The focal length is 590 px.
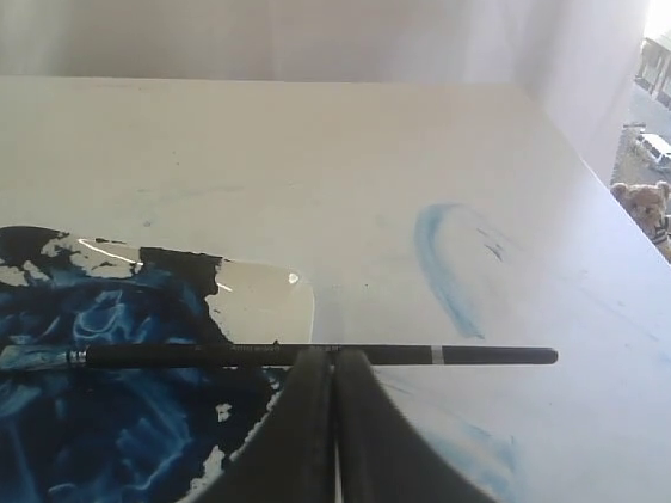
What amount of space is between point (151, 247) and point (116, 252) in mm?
23

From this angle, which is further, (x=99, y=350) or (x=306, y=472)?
(x=99, y=350)

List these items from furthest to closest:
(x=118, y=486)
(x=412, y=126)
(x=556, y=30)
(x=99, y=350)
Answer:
(x=556, y=30)
(x=412, y=126)
(x=99, y=350)
(x=118, y=486)

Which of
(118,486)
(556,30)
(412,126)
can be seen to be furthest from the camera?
(556,30)

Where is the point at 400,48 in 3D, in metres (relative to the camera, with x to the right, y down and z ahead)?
(0.084, -0.263, 0.761)

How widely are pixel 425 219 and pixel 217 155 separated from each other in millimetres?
208

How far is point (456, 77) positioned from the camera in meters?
0.78

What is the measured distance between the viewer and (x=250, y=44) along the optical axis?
75.8cm

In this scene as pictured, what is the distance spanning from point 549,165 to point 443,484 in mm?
524

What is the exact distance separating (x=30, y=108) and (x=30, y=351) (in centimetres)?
39.4

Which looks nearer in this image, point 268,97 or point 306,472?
point 306,472

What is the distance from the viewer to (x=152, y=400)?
30.9cm

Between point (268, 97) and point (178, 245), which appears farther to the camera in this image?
point (268, 97)

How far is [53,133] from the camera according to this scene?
1.892 ft

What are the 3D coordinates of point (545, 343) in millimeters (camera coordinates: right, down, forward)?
(126, 55, 360)

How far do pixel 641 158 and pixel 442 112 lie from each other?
5.568 feet

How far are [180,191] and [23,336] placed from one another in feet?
0.61

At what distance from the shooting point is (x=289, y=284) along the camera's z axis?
1.176ft

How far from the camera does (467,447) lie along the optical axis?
11.75 inches

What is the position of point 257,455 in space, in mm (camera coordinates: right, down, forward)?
(-11, 28, 81)

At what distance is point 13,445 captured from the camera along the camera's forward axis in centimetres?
28.6

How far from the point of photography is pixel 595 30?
0.75 meters

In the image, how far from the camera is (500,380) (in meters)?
0.34
